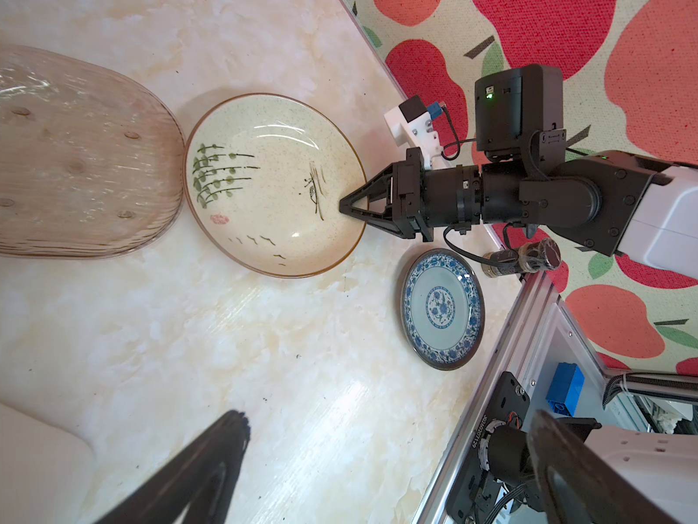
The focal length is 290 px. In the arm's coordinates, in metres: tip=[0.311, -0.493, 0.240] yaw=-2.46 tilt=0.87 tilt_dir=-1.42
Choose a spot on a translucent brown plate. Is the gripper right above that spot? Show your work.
Translucent brown plate: pixel (64, 154)
Going straight down, the gripper lands at: (261, 368)
Error right in the image ≈ -0.161 m
Error up in the image ≈ 0.157 m
Image right, in the arm's axes = (cos(yaw), sin(yaw)) = (cos(-2.46), sin(-2.46)) = (-0.777, -0.630)
Image up, in the arm's axes = (-sin(yaw), cos(yaw)) = (0.630, -0.777)
Move = error right × image right + error up × image up = -0.161 × (-0.777, -0.630) + 0.157 × (0.630, -0.777) = (0.224, -0.021) m
Target = tip + move = (0.311, -0.493) + (0.224, -0.021) = (0.535, -0.514) m
Distance to move = √(0.224² + (-0.021)²) = 0.225 m
Lined up (within 0.02 m)? 0.225 ≥ 0.02, so no
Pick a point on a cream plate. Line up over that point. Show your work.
Cream plate: pixel (273, 181)
Going straight down, the gripper lands at: (261, 368)
Error right in the image ≈ -0.006 m, ignoring height (the point only appears right of the landing spot because of the viewpoint)
Error up in the image ≈ 0.178 m
Image right, in the arm's axes = (cos(yaw), sin(yaw)) = (cos(-2.46), sin(-2.46)) = (-0.777, -0.630)
Image up, in the arm's axes = (-sin(yaw), cos(yaw)) = (0.630, -0.777)
Move = error right × image right + error up × image up = -0.006 × (-0.777, -0.630) + 0.178 × (0.630, -0.777) = (0.117, -0.135) m
Target = tip + move = (0.311, -0.493) + (0.117, -0.135) = (0.428, -0.628) m
Distance to move = √(0.117² + (-0.135)²) = 0.179 m
Lined up to begin with (within 0.02 m)? 0.179 ≥ 0.02, so no
